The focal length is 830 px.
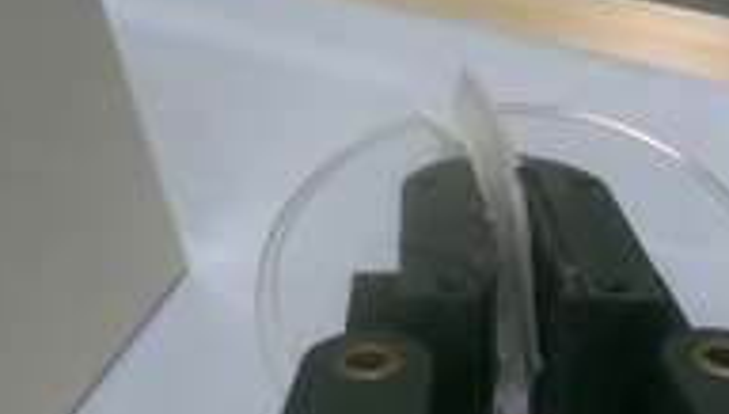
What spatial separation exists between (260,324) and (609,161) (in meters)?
0.12

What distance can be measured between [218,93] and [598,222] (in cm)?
22.2

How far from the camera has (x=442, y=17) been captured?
318 millimetres

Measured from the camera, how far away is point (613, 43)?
32.9 cm

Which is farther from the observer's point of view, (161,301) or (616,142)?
(616,142)

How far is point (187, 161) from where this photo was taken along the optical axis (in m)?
0.27

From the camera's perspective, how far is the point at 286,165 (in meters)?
0.27

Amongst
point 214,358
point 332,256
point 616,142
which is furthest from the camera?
point 616,142

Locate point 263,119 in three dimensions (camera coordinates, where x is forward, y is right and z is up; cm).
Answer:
(28.1, -3.3, 3.0)

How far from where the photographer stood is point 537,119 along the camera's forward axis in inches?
10.73

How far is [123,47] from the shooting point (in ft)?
1.04

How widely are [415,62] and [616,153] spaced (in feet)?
0.27

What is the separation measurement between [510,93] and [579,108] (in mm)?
24

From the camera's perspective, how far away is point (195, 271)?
236 millimetres

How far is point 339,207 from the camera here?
0.25m

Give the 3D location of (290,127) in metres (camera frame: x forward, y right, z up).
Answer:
(0.277, -0.024, 0.027)

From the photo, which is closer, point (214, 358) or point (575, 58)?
point (214, 358)

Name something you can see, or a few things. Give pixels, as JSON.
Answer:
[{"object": "thin white packet", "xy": [506, 203]}]
